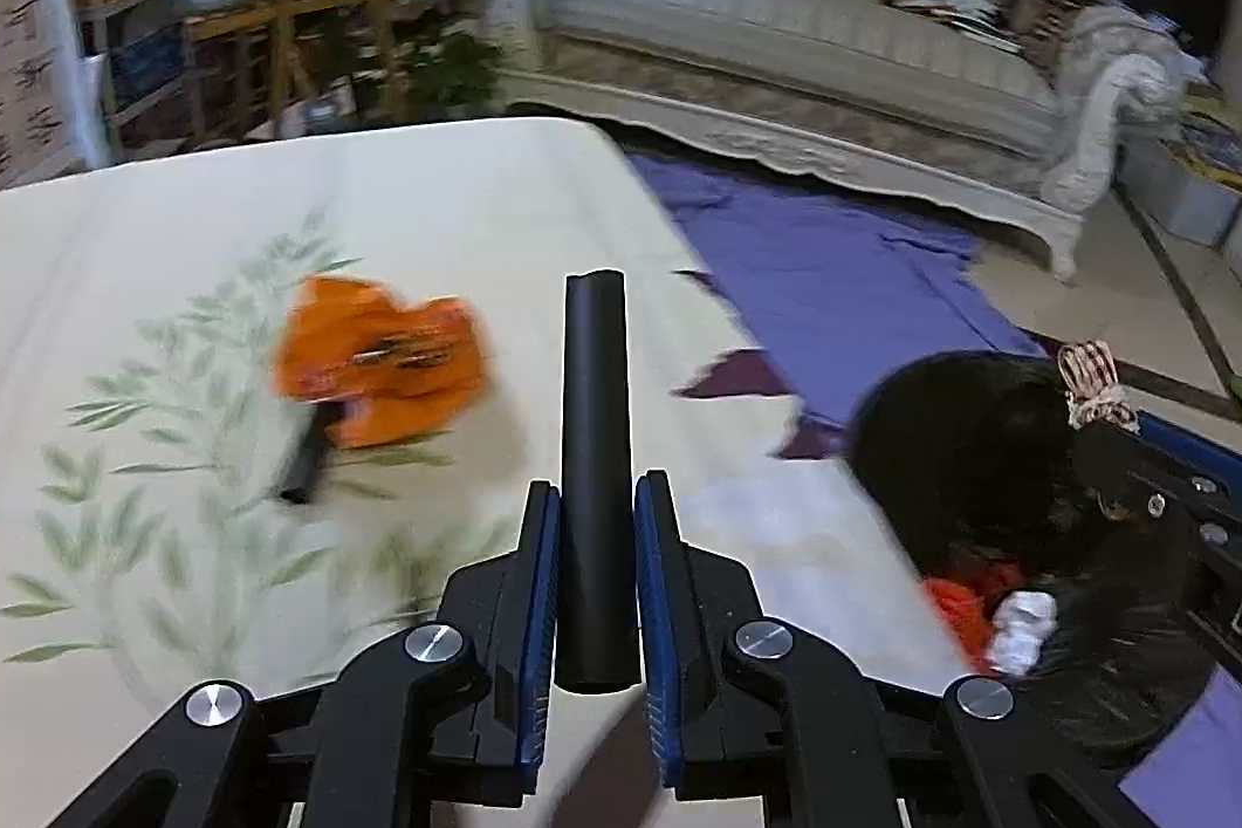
**Question:** Tell me if the long black tube @ <594, 465> would slide into a 25 millimetres opening without touching the sides.
**Answer:** Yes

**Question:** Which of these is closer to the viewer: the crumpled orange wrapper or the long black tube @ <594, 465>?
**Answer:** The long black tube

**Question:** Which is closer: the short black tube @ <303, 469>, the sofa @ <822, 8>?
**Answer:** The short black tube

